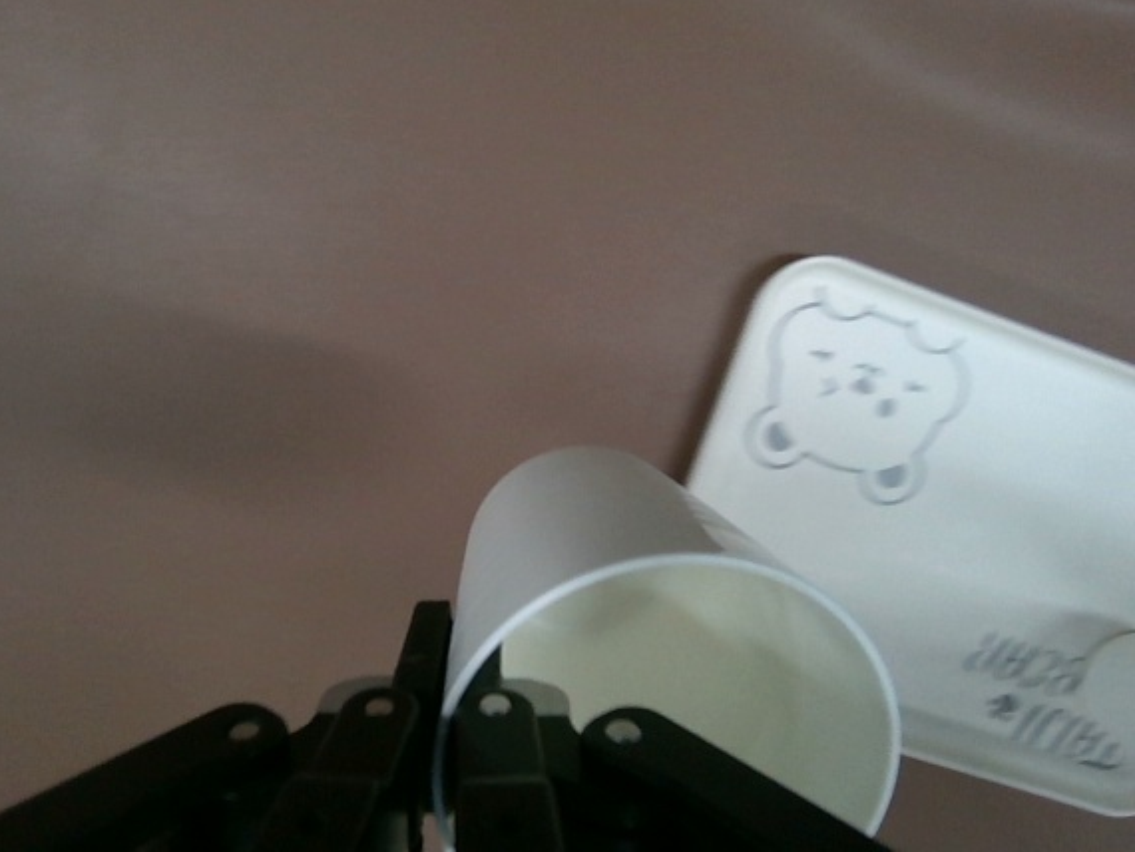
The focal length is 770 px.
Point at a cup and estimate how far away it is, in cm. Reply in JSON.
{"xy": [620, 594], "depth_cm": 21.0}
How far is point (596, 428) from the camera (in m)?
0.370
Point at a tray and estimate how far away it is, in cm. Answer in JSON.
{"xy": [924, 452], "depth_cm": 38.0}
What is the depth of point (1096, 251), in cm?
37.6
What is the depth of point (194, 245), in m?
0.347
